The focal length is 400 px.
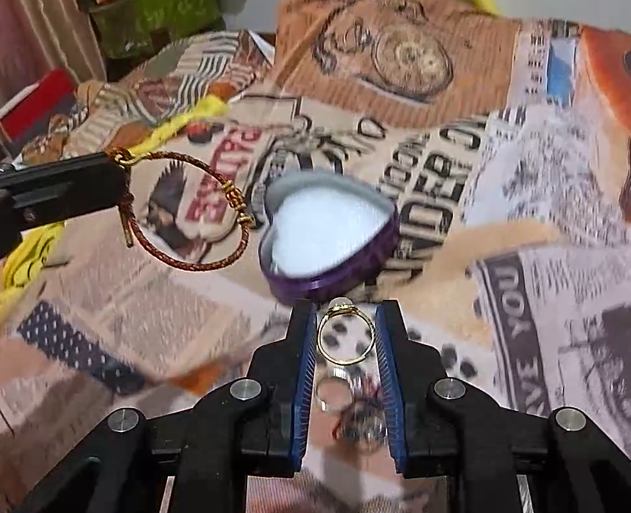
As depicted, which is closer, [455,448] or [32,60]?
[455,448]

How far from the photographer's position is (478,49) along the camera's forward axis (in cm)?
55.4

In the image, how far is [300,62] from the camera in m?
0.531

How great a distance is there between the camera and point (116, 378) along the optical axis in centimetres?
24.1

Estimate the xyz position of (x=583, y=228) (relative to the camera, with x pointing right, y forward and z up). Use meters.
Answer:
(0.204, 0.254, 0.017)

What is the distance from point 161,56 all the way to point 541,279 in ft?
3.939

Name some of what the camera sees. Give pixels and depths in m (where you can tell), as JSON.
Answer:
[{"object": "newspaper-print bedspread", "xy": [576, 241], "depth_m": 0.241}, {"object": "purple heart-shaped box", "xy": [330, 235], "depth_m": 0.277}, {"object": "gold ring", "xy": [345, 333]}]

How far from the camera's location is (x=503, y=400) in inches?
7.16

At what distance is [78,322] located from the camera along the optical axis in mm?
273

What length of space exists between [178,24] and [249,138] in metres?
1.372

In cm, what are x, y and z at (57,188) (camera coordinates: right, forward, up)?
(-8.9, 11.4, 2.0)

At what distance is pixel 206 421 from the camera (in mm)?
71

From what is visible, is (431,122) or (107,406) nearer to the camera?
(107,406)

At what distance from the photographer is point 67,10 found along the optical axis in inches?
49.68

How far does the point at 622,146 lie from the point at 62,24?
6.496ft

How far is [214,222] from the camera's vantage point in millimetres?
339

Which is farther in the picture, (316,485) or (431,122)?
(431,122)

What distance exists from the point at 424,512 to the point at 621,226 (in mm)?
274
